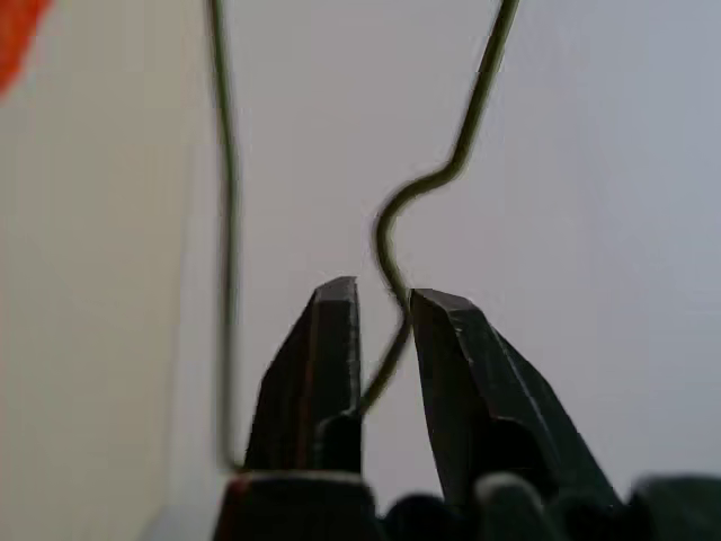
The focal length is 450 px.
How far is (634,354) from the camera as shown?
55.4 cm

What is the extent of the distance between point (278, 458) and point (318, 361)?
0.049 ft

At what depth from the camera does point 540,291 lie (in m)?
0.558

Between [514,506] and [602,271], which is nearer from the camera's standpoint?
[514,506]

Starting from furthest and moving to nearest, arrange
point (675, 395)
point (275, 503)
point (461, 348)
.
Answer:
1. point (675, 395)
2. point (461, 348)
3. point (275, 503)

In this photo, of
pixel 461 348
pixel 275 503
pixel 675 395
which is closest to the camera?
pixel 275 503

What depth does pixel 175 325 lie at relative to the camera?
629mm

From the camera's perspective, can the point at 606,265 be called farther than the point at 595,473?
Yes

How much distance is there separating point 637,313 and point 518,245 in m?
0.174

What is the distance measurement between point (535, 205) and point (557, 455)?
544 mm

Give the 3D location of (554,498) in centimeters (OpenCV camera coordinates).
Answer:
(2.6, 3.0, 5.7)

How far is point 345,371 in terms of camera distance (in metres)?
0.068

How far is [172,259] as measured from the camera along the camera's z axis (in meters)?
0.623

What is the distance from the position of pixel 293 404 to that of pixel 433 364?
0.094 feet

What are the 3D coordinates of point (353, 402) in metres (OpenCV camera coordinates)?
(0.000, 0.020, 0.066)

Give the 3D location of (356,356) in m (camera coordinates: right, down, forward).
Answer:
(0.000, 0.014, 0.072)

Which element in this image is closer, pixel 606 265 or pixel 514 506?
pixel 514 506

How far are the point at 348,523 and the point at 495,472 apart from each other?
2.6cm

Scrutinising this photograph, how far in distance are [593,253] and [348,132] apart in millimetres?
354

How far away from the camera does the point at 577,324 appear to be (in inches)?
21.90

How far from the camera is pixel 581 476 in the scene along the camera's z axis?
0.198 feet

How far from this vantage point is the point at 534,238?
1.831 feet

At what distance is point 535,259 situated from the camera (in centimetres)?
55.8
